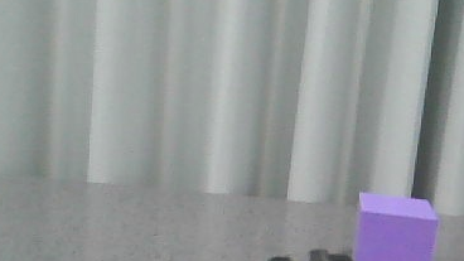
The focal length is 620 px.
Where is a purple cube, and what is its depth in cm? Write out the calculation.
Location: (396, 233)
Edge pixels: (356, 237), (434, 246)
Apparent size = √((434 − 356)² + (246 − 237)²) = 79 px
True size ≈ 6.1 cm
Distance from the camera = focal length × true size / apparent size = 620 × 6.1 / 79 = 47.9 cm
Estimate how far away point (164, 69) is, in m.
0.726
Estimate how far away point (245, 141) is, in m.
0.732
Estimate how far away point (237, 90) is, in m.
0.709
